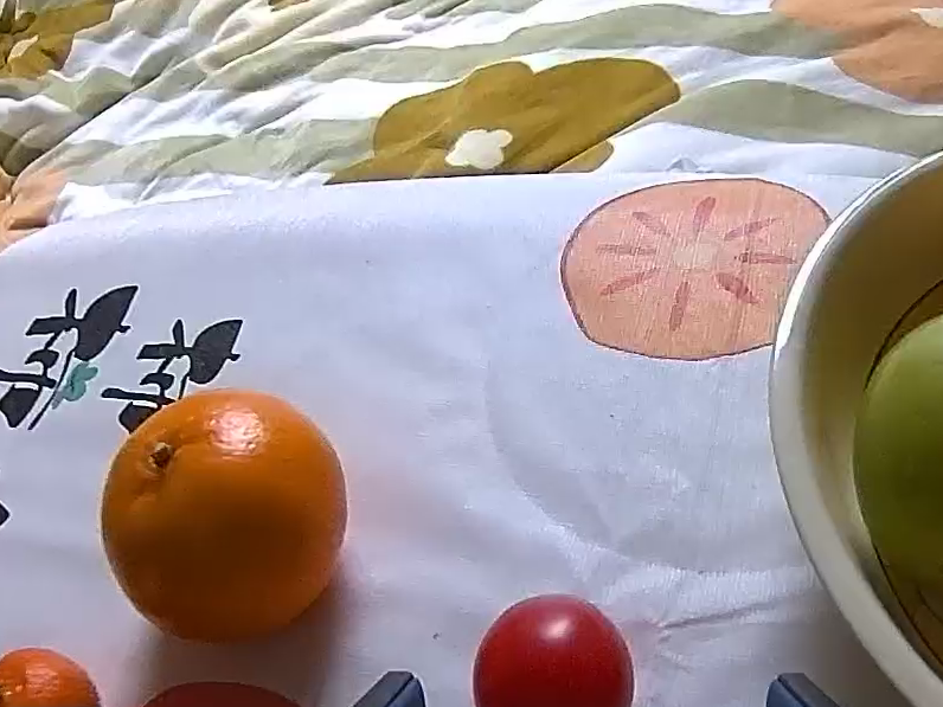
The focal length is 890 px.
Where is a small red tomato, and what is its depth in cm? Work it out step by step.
Location: (553, 681)
Opposite edges: (473, 676), (633, 676)
Size in pixels = 633 - 473 = 160 px
Real size ≈ 3.1 cm
Distance = focal length * real size / size in pixels = 890 * 3.1 / 160 = 17.2 cm
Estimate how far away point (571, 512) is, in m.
0.21
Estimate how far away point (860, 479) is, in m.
0.16
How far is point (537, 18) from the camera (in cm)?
75.9
